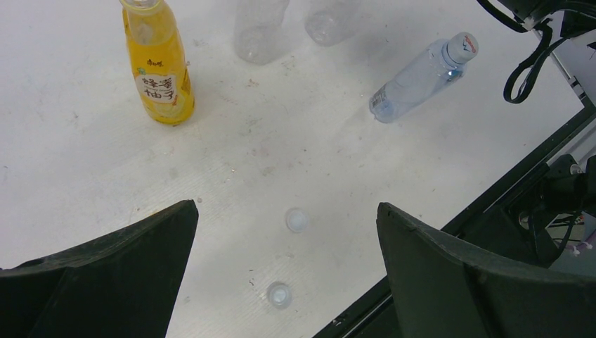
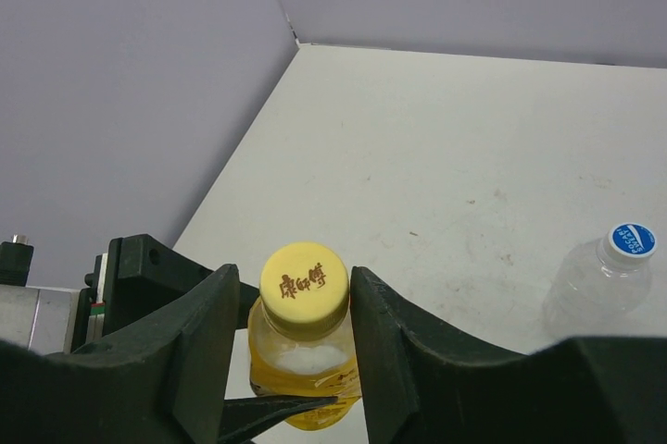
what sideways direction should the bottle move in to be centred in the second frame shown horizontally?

left

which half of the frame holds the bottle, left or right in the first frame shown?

right

